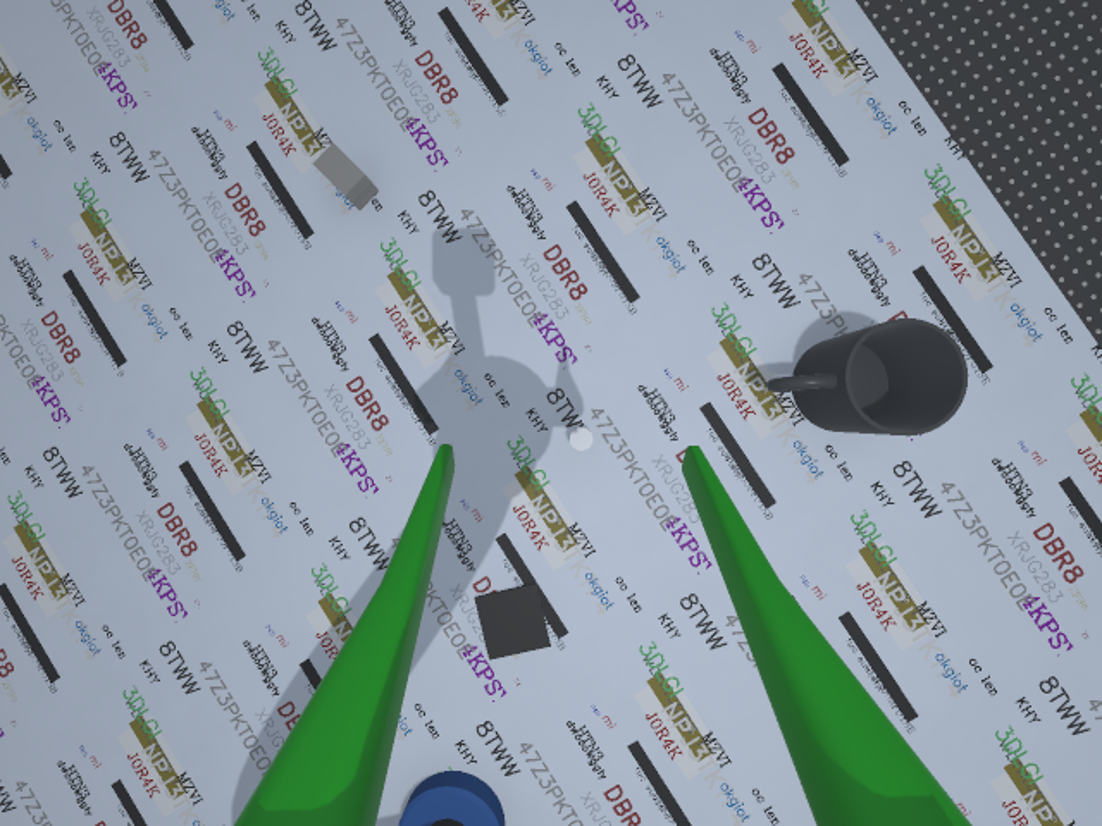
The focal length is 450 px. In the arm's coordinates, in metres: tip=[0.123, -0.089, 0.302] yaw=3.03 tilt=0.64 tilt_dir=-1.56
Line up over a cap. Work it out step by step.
Cap: at (581, 437)
Where the gripper would land if lowered straight down: (572, 430)
Gap right in the picture ≈ 0.007 m
Gap up in the picture ≈ -0.005 m
Picture right, in the arm's axes = (cos(yaw), sin(yaw)) = (cos(3.03), sin(3.03)) = (-0.994, 0.111)
Picture up, in the arm's axes = (-sin(yaw), cos(yaw)) = (-0.111, -0.994)
Move = gap right × picture right + gap up × picture up = 0.007 × (-0.994, 0.111) + (-0.005) × (-0.111, -0.994) = (-0.006, 0.006) m
Target = tip + move = (0.123, -0.089) + (-0.006, 0.006) = (0.117, -0.083) m
Distance to move = √((-0.006)² + 0.006²) = 0.008 m
Lined up already (within 0.02 m)? 0.008 < 0.02, so yes
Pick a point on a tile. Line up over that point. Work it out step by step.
Tile: at (512, 622)
Where the gripper would land if lowered straight down: (572, 430)
Gap right in the picture ≈ -0.051 m
Gap up in the picture ≈ -0.168 m
Picture right, in the arm's axes = (cos(yaw), sin(yaw)) = (cos(3.03), sin(3.03)) = (-0.994, 0.111)
Picture up, in the arm's axes = (-sin(yaw), cos(yaw)) = (-0.111, -0.994)
Move = gap right × picture right + gap up × picture up = -0.051 × (-0.994, 0.111) + (-0.168) × (-0.111, -0.994) = (0.069, 0.161) m
Target = tip + move = (0.123, -0.089) + (0.069, 0.161) = (0.192, 0.072) m
Distance to move = √(0.069² + 0.161²) = 0.175 m
Lined up already (within 0.02 m)? 0.175 ≥ 0.02, so no
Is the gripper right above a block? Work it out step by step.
Block: at (346, 176)
Where the gripper would land if lowered straight down: (572, 430)
Gap right in the picture ≈ -0.192 m
Gap up in the picture ≈ 0.213 m
Picture right, in the arm's axes = (cos(yaw), sin(yaw)) = (cos(3.03), sin(3.03)) = (-0.994, 0.111)
Picture up, in the arm's axes = (-sin(yaw), cos(yaw)) = (-0.111, -0.994)
Move = gap right × picture right + gap up × picture up = -0.192 × (-0.994, 0.111) + 0.213 × (-0.111, -0.994) = (0.167, -0.233) m
Target = tip + move = (0.123, -0.089) + (0.167, -0.233) = (0.290, -0.322) m
Distance to move = √(0.167² + (-0.233)²) = 0.287 m
Lined up (within 0.02 m)? 0.287 ≥ 0.02, so no
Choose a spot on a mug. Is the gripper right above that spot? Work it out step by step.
Mug: at (885, 379)
Where the gripper would land if lowered straight down: (572, 430)
Gap right in the picture ≈ 0.262 m
Gap up in the picture ≈ 0.047 m
Picture right, in the arm's axes = (cos(yaw), sin(yaw)) = (cos(3.03), sin(3.03)) = (-0.994, 0.111)
Picture up, in the arm's axes = (-sin(yaw), cos(yaw)) = (-0.111, -0.994)
Move = gap right × picture right + gap up × picture up = 0.262 × (-0.994, 0.111) + 0.047 × (-0.111, -0.994) = (-0.266, -0.018) m
Target = tip + move = (0.123, -0.089) + (-0.266, -0.018) = (-0.143, -0.107) m
Distance to move = √((-0.266)² + (-0.018)²) = 0.267 m
Lined up (within 0.02 m)? 0.267 ≥ 0.02, so no
